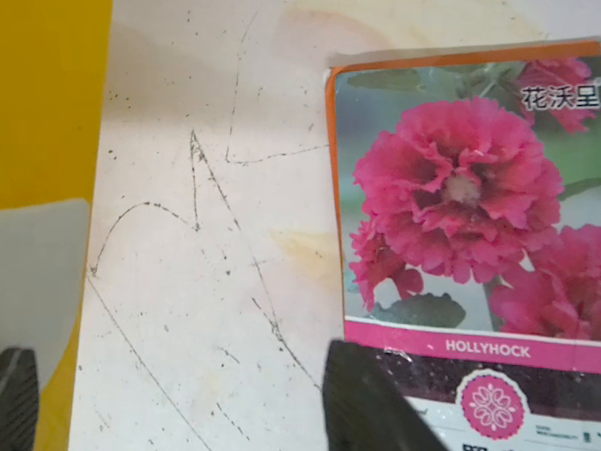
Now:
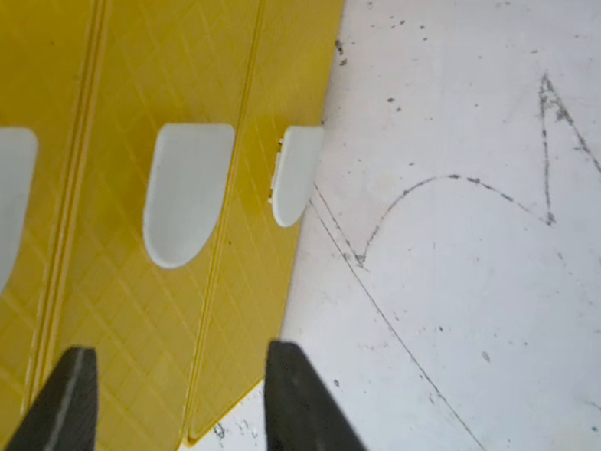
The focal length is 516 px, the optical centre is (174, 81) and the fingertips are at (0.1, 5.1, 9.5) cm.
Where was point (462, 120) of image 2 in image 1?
[150, 163]
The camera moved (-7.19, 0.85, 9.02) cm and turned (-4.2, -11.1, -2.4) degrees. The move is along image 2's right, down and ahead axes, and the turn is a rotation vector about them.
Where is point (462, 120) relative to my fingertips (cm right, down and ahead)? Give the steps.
Same point in image 1: (150, 163)
Lens distortion: small
With the camera's turn undone = (150, 163) rotated by (4.2, 11.1, 2.4) degrees = (248, 126)
Parallax in x = 248 - 462 = -214 px
Pixels from centre = 248 - 174 = 74 px
Depth = (focal length * move right - pixels from centre * move ahead) / parallax = (516 * (-7.19) - 74 * 9.02) / (-214) = (-3710.04 - 667.48) / (-214) = -4377.52 / (-214) = 20.5 cm
Right of the camera ~ 11.5 cm
Down from the camera ~ 1.4 cm
From the fingertips = (right, down, depth) - fingertips = (11.5, 1.4, 20.5) - (0.1, 5.1, 9.5) = (11.4, -3.7, 11.0) cm
If I closed now, would that point be between the fingertips? no
